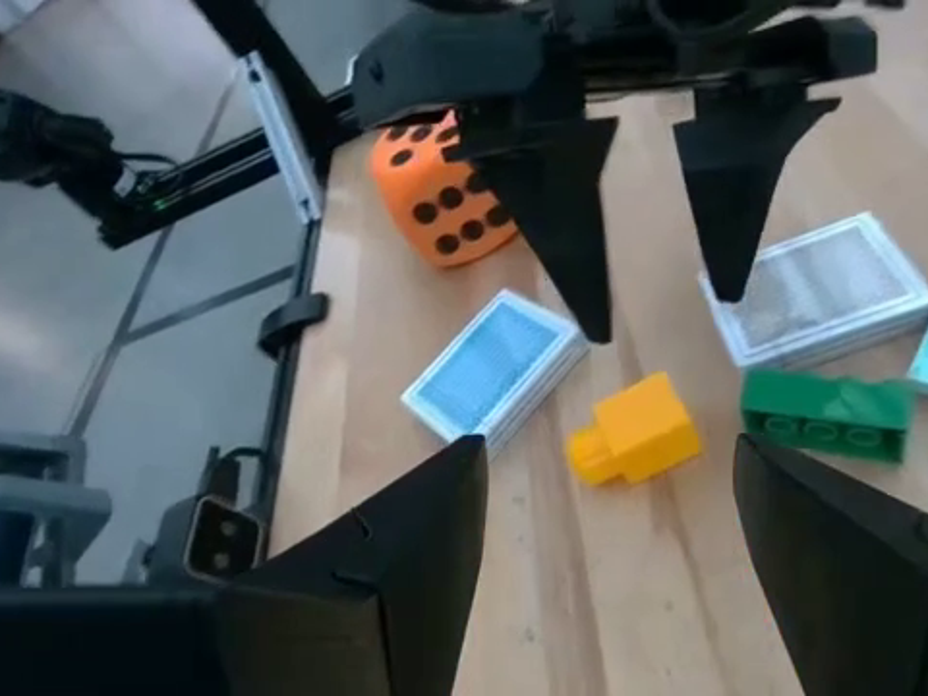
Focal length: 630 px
**Moving forward 8 cm along where it's aimed, does the hand stay short of the green brick at (841, 416)? Answer in JSON.**
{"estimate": true}

**Which way must you shift to be aligned with the yellow brick at (638, 441): left or right? Answer in JSON.**
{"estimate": "right"}

**Along the gripper's forward direction, how far do the fingertips have left to the yellow brick at (638, 441)? Use cm. Answer in JSON.**
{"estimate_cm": 14.6}

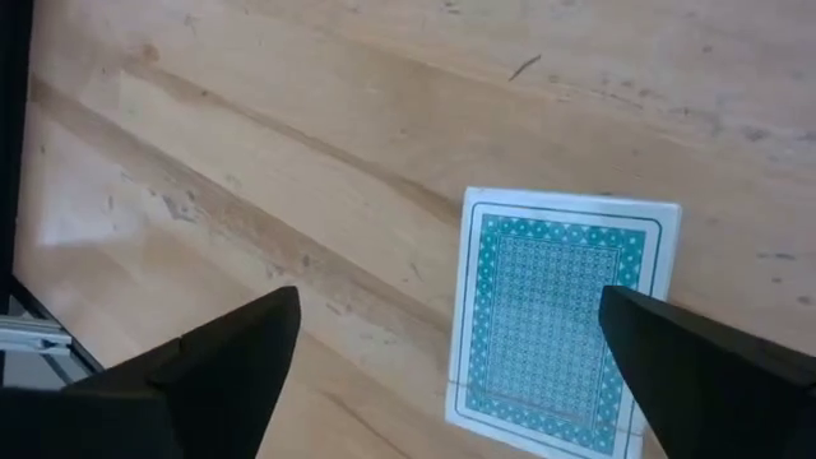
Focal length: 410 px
**Moving forward 3 cm along where it's aimed, does the hand stay short of the teal card pack at (539, 395)? Answer in JSON.**
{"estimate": false}

**Which way must you shift to be aligned with the teal card pack at (539, 395): left or right? Answer in JSON.**
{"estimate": "right"}

